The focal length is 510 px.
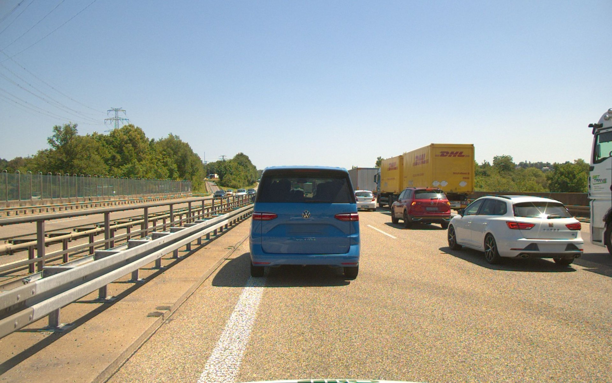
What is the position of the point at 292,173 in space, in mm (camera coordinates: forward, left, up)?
(8466, 300, 234)

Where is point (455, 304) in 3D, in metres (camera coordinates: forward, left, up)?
(6.95, -1.96, -1.49)

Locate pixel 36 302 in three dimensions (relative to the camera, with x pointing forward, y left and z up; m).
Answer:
(4.14, 2.21, -0.88)

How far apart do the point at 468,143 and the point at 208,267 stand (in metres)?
23.1

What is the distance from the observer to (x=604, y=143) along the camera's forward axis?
506 inches

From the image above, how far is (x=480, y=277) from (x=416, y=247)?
487 cm

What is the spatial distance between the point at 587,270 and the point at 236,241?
8.58m

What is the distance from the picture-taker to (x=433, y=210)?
20718 mm

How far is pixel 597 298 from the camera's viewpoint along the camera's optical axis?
24.6ft

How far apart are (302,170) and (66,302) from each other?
14.8ft

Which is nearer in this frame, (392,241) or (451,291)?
(451,291)

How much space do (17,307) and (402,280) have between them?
20.5ft

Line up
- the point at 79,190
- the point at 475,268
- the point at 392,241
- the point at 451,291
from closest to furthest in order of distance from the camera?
the point at 451,291 → the point at 475,268 → the point at 392,241 → the point at 79,190

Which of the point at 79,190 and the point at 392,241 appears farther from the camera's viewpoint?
the point at 79,190

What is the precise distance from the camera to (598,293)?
309 inches

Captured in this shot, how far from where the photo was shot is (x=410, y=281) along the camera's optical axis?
8.60 m

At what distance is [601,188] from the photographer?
12.8 meters

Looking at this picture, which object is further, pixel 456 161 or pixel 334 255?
pixel 456 161

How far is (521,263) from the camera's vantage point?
10542mm

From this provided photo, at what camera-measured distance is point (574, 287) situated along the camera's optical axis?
26.9 ft

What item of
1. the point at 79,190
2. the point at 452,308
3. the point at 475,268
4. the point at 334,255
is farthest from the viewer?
the point at 79,190

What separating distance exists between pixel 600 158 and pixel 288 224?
883 centimetres

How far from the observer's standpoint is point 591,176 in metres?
13.2
